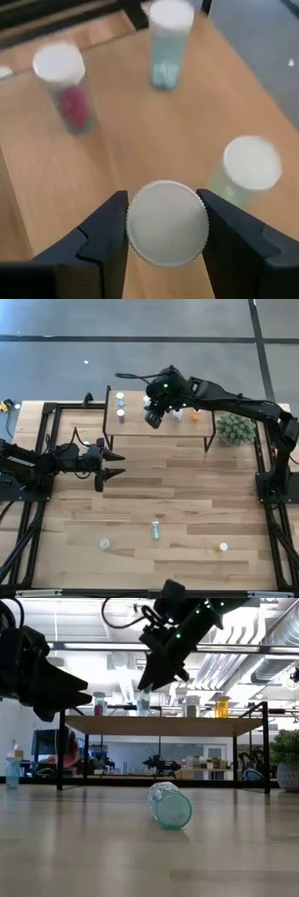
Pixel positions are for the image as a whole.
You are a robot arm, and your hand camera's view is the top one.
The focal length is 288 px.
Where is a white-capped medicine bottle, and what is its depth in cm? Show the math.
Position in the image: (168, 224)
Opposite edges: (168, 181), (168, 267)
Apparent span = 267 − 181 = 86 px
Real span ≈ 2.6 cm
Depth = focal length × real span / apparent span = 288 × 2.6 / 86 = 8.7 cm
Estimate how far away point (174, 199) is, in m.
0.09
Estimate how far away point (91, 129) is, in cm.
20.3
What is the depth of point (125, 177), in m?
0.19
